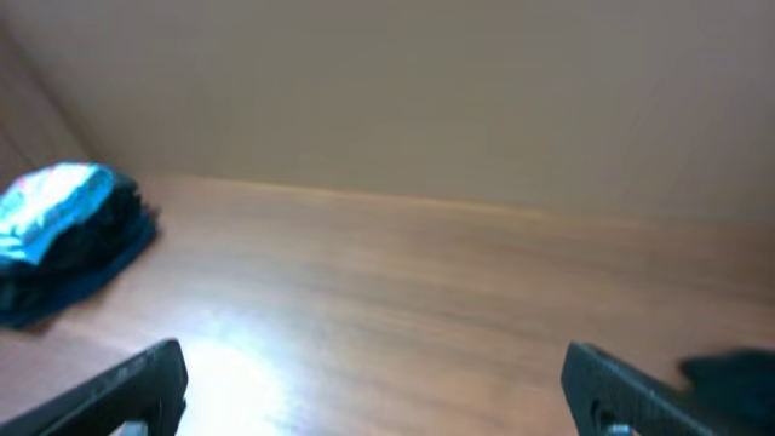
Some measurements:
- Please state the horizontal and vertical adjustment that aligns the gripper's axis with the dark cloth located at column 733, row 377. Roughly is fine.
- right by 300 millimeters / down by 195 millimeters
